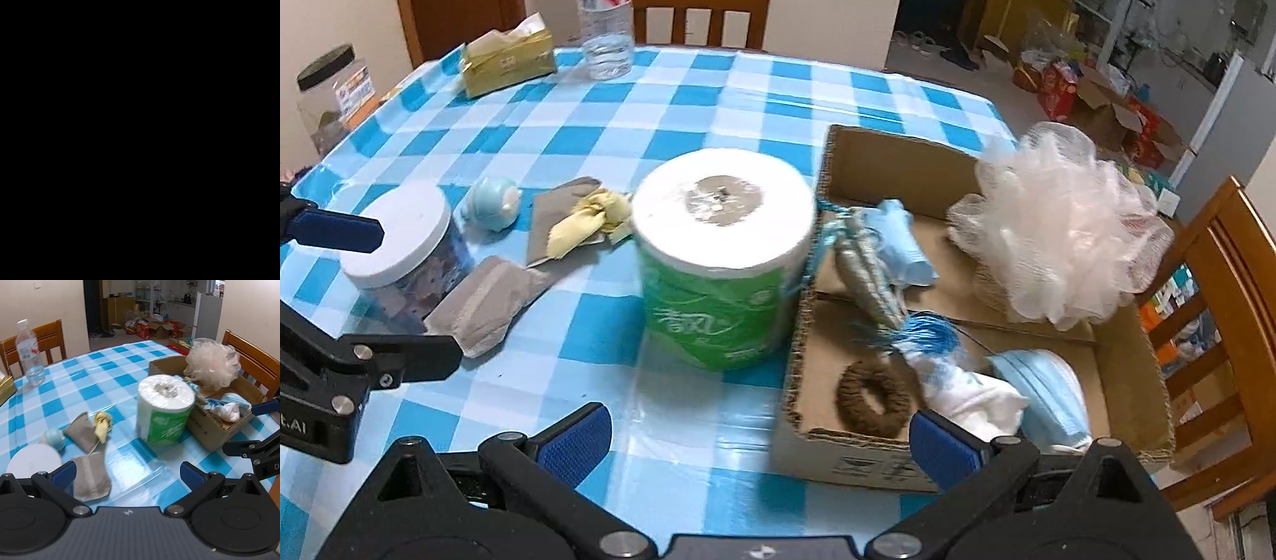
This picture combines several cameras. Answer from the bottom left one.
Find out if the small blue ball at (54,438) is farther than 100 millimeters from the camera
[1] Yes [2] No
[1] Yes
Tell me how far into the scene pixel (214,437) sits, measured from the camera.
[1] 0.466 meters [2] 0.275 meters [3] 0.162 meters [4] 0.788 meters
[2] 0.275 meters
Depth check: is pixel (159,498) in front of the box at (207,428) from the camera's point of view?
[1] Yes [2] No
[1] Yes
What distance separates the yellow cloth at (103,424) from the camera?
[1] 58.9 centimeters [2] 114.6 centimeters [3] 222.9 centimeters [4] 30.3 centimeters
[4] 30.3 centimeters
